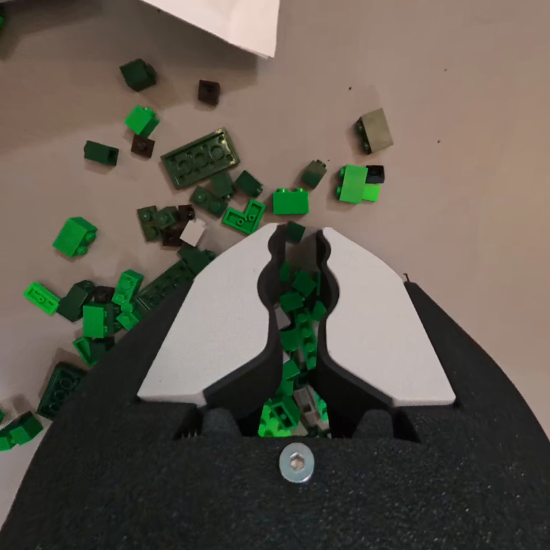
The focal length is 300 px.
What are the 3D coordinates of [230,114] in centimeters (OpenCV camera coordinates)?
(-1.9, -7.3, 13.3)

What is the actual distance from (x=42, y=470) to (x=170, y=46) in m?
0.150

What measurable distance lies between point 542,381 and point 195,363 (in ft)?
0.595

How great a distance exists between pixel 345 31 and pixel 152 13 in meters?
0.083

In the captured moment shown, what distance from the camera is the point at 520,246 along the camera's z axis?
13.6cm

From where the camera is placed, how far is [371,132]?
0.401 feet

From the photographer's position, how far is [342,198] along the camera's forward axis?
0.131 metres

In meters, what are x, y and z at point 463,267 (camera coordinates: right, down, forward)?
(0.093, -0.004, 0.141)

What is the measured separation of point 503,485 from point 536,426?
0.015 meters

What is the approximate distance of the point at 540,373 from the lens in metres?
0.151

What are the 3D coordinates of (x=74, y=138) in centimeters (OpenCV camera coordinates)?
(-9.1, -6.4, 14.3)

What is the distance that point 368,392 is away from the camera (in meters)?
0.065

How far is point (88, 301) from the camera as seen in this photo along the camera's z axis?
0.161m

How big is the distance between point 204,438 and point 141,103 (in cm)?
14.0

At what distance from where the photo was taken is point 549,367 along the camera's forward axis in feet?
0.492

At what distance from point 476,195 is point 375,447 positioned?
0.425 ft

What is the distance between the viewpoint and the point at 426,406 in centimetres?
6.1

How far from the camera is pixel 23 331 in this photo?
0.172 metres
